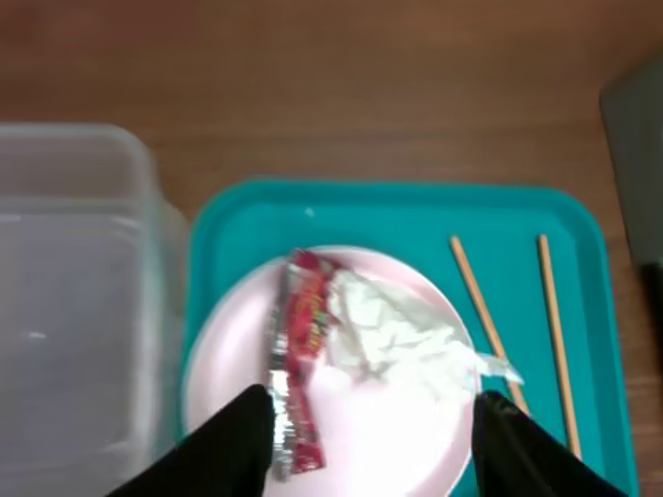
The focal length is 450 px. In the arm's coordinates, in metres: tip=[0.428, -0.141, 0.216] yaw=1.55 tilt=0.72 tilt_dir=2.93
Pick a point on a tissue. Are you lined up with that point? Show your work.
Tissue: at (395, 332)
Where the gripper would land if it went straight down: (321, 378)
Error right in the picture ≈ 0.048 m
Error up in the picture ≈ 0.031 m
Picture right, in the arm's axes = (cos(yaw), sin(yaw)) = (cos(1.55), sin(1.55)) = (0.021, 1.000)
Picture up, in the arm's axes = (-sin(yaw), cos(yaw)) = (-1.000, 0.021)
Move = error right × picture right + error up × picture up = 0.048 × (0.021, 1.000) + 0.031 × (-1.000, 0.021) = (-0.030, 0.049) m
Target = tip + move = (0.428, -0.141) + (-0.030, 0.049) = (0.398, -0.092) m
Distance to move = √((-0.030)² + 0.049²) = 0.057 m
Lined up (within 0.02 m)? 0.057 ≥ 0.02, so no
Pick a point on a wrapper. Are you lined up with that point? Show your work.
Wrapper: at (294, 344)
Where the gripper would land if it went straight down: (321, 378)
Error right in the picture ≈ -0.018 m
Error up in the picture ≈ 0.022 m
Picture right, in the arm's axes = (cos(yaw), sin(yaw)) = (cos(1.55), sin(1.55)) = (0.021, 1.000)
Picture up, in the arm's axes = (-sin(yaw), cos(yaw)) = (-1.000, 0.021)
Move = error right × picture right + error up × picture up = -0.018 × (0.021, 1.000) + 0.022 × (-1.000, 0.021) = (-0.022, -0.018) m
Target = tip + move = (0.428, -0.141) + (-0.022, -0.018) = (0.406, -0.159) m
Distance to move = √((-0.022)² + (-0.018)²) = 0.028 m
Lined up (within 0.02 m)? 0.028 ≥ 0.02, so no
